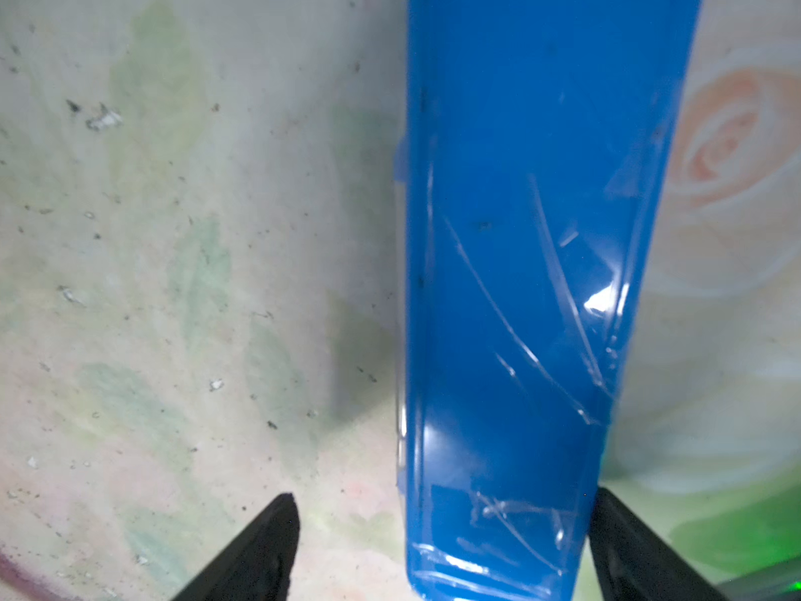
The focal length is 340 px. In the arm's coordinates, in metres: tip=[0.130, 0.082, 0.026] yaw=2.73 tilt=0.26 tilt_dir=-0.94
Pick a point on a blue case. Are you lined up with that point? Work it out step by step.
Blue case: at (487, 531)
Where the gripper would land: (434, 508)
Offset right in the image ≈ 0.016 m
Offset up in the image ≈ -0.003 m
Image right, in the arm's axes = (cos(yaw), sin(yaw)) = (cos(2.73), sin(2.73)) = (-0.916, 0.400)
Image up, in the arm's axes = (-sin(yaw), cos(yaw)) = (-0.400, -0.916)
Move = offset right × image right + offset up × image up = 0.016 × (-0.916, 0.400) + (-0.003) × (-0.400, -0.916) = (-0.013, 0.009) m
Goal = tip + move = (0.130, 0.082) + (-0.013, 0.009) = (0.117, 0.091) m
Length of the move = √((-0.013)² + 0.009²) = 0.016 m
Lined up (within 0.02 m)? 0.016 < 0.02, so yes
